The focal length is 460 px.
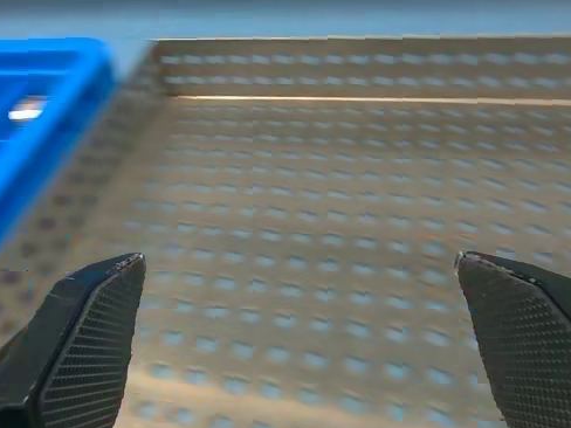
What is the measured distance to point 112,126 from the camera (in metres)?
0.251

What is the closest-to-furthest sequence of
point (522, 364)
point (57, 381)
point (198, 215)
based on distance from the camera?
point (57, 381)
point (522, 364)
point (198, 215)

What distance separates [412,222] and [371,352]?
7.3 cm

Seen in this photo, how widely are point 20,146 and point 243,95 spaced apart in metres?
0.152

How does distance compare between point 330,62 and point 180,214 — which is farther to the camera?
point 330,62

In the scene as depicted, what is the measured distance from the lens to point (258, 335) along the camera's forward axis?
0.634 feet

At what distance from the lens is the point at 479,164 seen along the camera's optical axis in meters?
0.256

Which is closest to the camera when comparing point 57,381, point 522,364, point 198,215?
point 57,381

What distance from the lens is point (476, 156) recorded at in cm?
26.0

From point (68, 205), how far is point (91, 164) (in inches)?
1.10

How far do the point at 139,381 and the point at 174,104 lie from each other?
19.2 centimetres

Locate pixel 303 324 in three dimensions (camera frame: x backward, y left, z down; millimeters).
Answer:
(-196, -7, 47)

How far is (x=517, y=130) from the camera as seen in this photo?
273 millimetres

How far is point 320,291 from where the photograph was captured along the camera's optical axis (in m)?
0.207

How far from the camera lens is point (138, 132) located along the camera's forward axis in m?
0.281

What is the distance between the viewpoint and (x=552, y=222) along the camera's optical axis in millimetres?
229

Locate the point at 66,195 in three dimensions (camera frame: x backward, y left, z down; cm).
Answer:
(-21.6, 10.7, -0.9)

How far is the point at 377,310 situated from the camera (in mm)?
200

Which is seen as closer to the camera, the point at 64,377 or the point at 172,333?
the point at 64,377

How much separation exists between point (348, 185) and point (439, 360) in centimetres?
10.2

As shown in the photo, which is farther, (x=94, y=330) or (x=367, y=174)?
(x=367, y=174)

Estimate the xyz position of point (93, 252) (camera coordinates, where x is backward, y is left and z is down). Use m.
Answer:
(-0.226, 0.098, 0.019)

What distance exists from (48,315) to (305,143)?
221mm
